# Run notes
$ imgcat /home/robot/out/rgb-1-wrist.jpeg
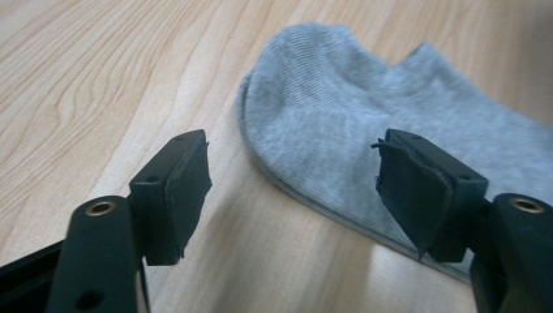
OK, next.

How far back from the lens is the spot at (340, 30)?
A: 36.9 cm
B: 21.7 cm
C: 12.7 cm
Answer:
C
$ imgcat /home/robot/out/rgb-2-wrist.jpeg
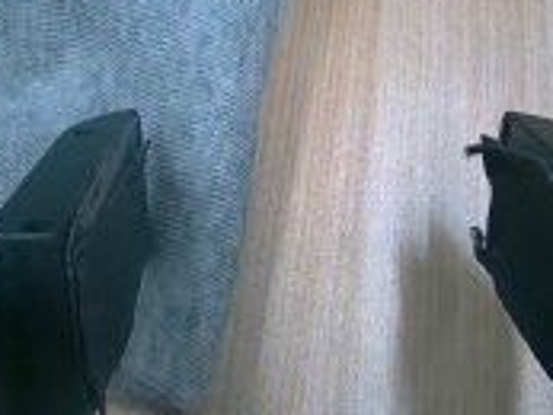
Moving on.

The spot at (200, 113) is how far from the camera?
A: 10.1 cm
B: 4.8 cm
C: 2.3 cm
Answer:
A
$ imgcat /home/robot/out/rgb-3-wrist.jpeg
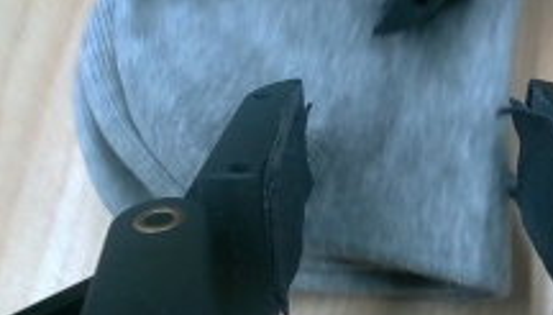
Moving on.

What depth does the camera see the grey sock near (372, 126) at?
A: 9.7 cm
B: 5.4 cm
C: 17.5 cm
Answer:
A
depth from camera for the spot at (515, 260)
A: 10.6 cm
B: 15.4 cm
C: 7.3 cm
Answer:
A
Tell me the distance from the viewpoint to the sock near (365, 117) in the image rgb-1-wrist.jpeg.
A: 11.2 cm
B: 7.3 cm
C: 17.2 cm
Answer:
A
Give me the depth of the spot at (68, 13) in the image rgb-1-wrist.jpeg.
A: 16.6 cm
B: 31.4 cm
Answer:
A
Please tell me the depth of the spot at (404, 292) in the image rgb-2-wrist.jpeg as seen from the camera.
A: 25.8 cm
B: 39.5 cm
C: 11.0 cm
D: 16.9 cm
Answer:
C
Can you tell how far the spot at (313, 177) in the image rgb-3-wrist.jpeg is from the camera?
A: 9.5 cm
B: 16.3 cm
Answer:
A
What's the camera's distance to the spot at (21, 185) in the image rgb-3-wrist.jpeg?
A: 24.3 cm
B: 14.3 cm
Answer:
B
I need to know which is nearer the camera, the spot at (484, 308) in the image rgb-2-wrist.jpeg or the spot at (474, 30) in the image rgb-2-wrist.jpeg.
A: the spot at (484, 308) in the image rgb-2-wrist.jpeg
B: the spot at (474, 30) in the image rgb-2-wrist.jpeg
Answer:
A
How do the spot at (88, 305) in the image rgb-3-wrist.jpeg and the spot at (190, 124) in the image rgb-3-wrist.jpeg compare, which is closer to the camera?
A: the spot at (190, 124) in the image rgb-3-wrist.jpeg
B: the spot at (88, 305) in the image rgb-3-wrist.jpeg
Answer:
B
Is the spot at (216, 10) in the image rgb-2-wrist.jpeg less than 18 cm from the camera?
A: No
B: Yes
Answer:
B
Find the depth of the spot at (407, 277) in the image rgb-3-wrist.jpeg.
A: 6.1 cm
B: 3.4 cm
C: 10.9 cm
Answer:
C
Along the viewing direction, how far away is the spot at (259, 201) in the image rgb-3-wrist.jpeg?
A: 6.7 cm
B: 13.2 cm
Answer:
A
